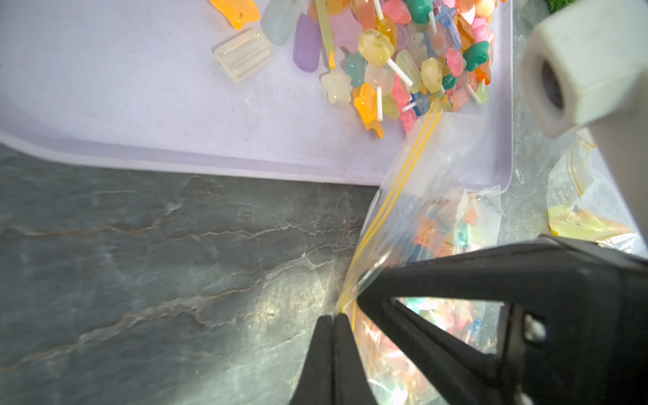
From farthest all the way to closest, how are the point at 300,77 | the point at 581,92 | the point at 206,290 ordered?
the point at 300,77, the point at 206,290, the point at 581,92

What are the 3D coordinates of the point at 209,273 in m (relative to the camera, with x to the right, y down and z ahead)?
(-0.054, 0.032, 0.105)

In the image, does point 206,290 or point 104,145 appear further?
point 206,290

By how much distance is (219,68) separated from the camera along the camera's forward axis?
4.12 inches

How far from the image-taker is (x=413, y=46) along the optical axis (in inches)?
6.24

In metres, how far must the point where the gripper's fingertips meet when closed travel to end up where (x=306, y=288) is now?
0.038

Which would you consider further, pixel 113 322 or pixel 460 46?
pixel 460 46

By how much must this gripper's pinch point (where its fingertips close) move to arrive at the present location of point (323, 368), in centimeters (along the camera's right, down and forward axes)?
(-0.1, -0.4, -2.9)

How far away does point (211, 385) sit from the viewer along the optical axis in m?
0.105

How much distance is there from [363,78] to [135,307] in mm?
157

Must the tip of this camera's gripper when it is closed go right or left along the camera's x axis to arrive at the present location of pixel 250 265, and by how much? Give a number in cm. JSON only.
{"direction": "left", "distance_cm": 3.8}

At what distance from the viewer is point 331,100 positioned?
0.137m

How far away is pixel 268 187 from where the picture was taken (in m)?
0.120

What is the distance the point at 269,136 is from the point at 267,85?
0.079ft

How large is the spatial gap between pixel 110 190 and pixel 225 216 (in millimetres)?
42

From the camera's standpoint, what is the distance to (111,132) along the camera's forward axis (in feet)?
0.278

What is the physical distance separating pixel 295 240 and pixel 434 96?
154 mm

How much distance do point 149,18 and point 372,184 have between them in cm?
13.2

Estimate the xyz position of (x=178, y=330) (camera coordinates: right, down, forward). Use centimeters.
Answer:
(-6.4, 5.3, 9.8)

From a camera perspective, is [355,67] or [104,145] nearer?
[104,145]

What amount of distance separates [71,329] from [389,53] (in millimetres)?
185

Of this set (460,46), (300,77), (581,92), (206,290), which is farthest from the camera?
(460,46)

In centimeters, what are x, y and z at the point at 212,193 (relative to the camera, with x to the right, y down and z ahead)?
(-5.3, -0.3, 10.5)

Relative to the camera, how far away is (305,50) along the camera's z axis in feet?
0.414

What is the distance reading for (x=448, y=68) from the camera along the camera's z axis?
18.0cm

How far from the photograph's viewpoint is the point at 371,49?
131mm

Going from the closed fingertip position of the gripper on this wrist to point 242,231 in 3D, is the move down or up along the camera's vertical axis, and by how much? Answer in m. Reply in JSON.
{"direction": "up", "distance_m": 0.036}
